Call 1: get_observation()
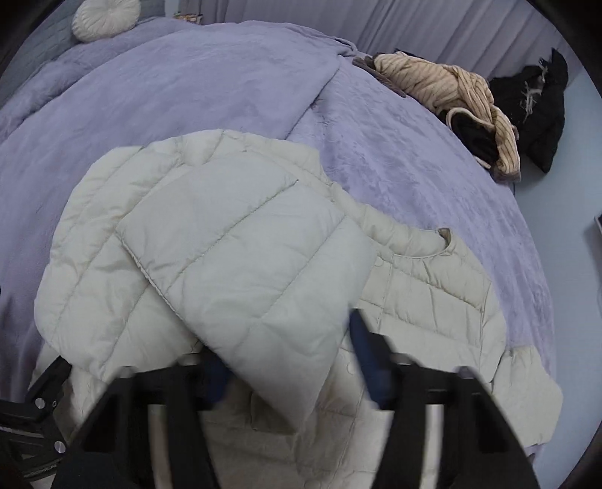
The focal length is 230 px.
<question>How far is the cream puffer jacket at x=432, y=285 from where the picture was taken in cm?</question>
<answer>about 19.9cm</answer>
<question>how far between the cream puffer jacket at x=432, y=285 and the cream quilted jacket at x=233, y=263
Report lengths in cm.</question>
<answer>about 19.1cm</answer>
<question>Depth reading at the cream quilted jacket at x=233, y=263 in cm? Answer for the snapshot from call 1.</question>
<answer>about 10.3cm</answer>
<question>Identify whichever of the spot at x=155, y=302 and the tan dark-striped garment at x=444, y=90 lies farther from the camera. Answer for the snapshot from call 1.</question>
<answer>the tan dark-striped garment at x=444, y=90</answer>
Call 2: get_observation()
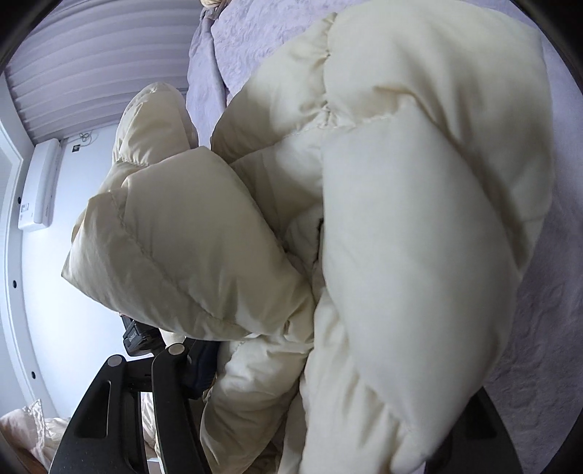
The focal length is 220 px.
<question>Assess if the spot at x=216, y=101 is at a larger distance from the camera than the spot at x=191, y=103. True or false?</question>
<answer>false</answer>
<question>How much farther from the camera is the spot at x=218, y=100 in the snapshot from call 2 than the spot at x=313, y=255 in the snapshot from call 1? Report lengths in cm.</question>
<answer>32.7cm</answer>
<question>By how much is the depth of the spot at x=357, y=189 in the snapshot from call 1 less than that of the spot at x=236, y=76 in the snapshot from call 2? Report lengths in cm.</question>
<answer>8.5cm</answer>
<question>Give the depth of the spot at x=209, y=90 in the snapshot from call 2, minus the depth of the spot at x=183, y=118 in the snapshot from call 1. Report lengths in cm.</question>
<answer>26.6cm</answer>
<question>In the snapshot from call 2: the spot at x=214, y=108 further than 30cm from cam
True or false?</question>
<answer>true</answer>
